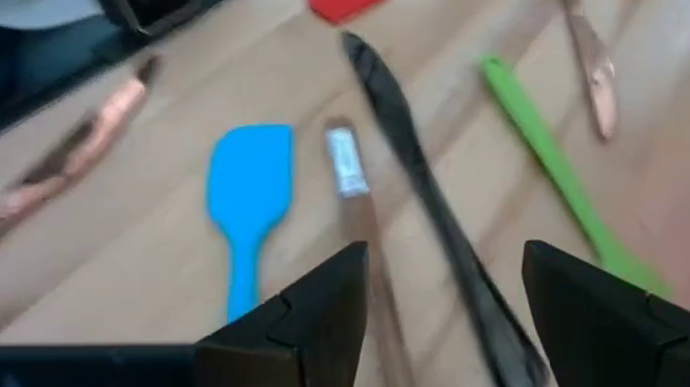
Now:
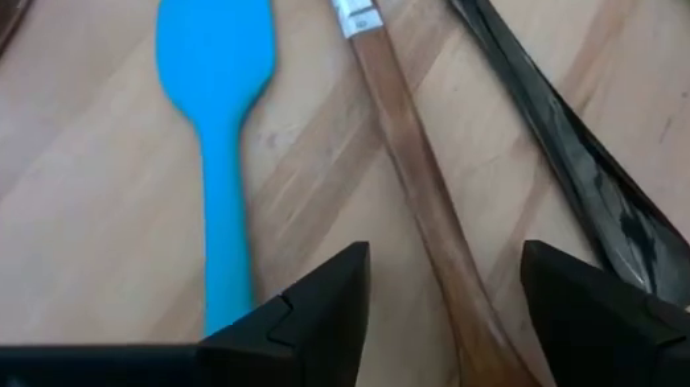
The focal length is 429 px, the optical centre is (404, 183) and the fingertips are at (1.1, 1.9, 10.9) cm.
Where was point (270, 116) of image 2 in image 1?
[282, 239]
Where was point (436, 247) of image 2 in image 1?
[385, 345]
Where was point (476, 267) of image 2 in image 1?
[409, 362]
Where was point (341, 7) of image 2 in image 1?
[340, 172]
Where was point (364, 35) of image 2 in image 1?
[353, 194]
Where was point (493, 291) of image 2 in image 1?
[418, 380]
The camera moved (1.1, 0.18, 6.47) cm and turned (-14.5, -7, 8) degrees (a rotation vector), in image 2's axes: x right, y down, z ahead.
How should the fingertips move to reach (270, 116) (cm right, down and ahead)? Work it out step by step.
Same point in image 1: (282, 239)
Lens distortion: small
With the camera's turn undone = (282, 239) rotated by (14.5, 7, -8) degrees = (339, 142)
Parallax in x = 339 - 270 = 69 px
Pixels from centre = 339 - 404 = -65 px
Depth = (focal length * move right - pixels from centre * move ahead) / parallax = (429 * 1.1 - (-65) * 6.47) / 69 = (471.9 - (-420.55)) / 69 = 892.45 / 69 = 12.9 cm
Right of the camera = (x - centre x) * depth / focal length = (270 - 404) * 12.9 / 429 = -4.0 cm
Down from the camera = (y - centre y) * depth / focal length = (116 - 183) * 12.9 / 429 = -2.0 cm
From the fingertips = (right, down, depth) - fingertips = (-4.0, -2.0, 12.9) - (1.1, 1.9, 10.9) = (-5.1, -3.9, 2.0) cm
Would closing now pinch that exact spot? no
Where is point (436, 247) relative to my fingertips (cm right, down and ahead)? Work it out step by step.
Same point in image 1: (385, 345)
Lens distortion: small
With the camera's turn undone = (385, 345) rotated by (14.5, 7, -8) degrees = (451, 228)
Parallax in y = 228 - 247 = -19 px
Pixels from centre = 228 - 183 = 45 px
Depth = (focal length * move down - pixels from centre * move ahead) / parallax = (429 * 0.18 - 45 * 6.47) / (-19) = (77.22 - 291.15) / (-19) = -213.93 / (-19) = 11.3 cm
Right of the camera = (x - centre x) * depth / focal length = (436 - 404) * 11.3 / 429 = 0.8 cm
Down from the camera = (y - centre y) * depth / focal length = (247 - 183) * 11.3 / 429 = 1.7 cm
From the fingertips = (right, down, depth) - fingertips = (0.8, 1.7, 11.3) - (1.1, 1.9, 10.9) = (-0.3, -0.2, 0.4) cm
Would closing now pinch that exact spot? yes
